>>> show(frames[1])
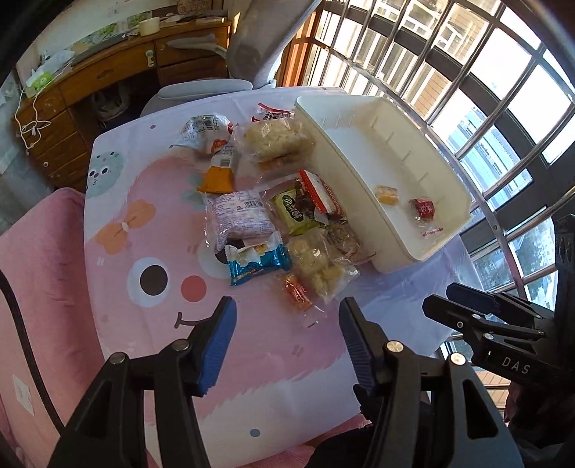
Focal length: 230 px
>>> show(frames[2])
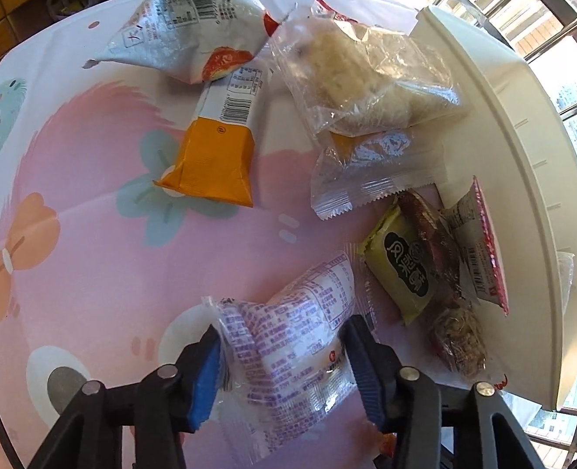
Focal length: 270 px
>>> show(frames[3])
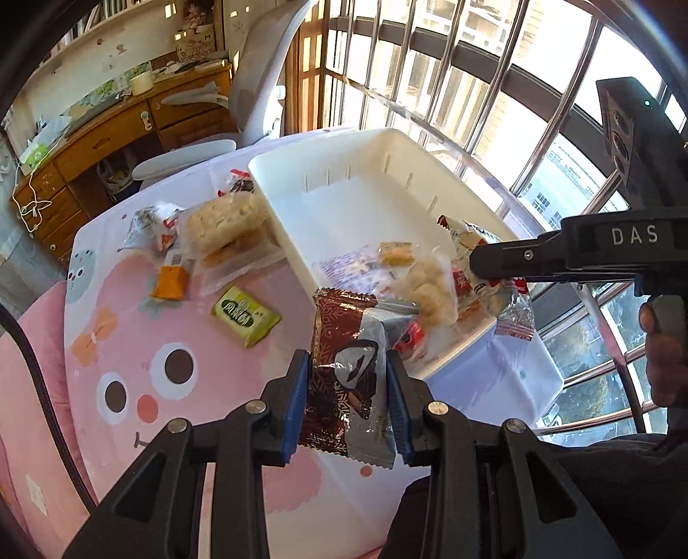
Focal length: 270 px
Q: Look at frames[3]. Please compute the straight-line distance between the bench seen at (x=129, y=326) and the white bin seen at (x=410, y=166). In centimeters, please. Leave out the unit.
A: 47.6
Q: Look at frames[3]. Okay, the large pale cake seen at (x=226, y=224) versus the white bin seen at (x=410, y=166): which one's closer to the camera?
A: large pale cake
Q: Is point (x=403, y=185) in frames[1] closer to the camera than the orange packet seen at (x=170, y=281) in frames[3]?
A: No
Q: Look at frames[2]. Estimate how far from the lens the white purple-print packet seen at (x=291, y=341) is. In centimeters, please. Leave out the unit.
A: 9.8
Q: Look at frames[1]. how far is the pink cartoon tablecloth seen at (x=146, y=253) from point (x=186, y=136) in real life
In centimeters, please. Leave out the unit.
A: 17.5
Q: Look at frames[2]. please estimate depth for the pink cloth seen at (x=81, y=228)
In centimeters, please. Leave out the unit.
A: 12.5
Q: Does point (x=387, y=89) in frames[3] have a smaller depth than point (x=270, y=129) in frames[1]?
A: No
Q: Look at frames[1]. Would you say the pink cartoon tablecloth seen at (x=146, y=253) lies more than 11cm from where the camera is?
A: Yes
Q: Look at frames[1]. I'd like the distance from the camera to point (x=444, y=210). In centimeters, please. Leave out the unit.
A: 38.2
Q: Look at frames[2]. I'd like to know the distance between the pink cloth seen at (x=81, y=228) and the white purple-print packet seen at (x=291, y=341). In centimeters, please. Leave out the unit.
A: 13.5
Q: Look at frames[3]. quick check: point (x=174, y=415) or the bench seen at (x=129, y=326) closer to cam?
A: point (x=174, y=415)
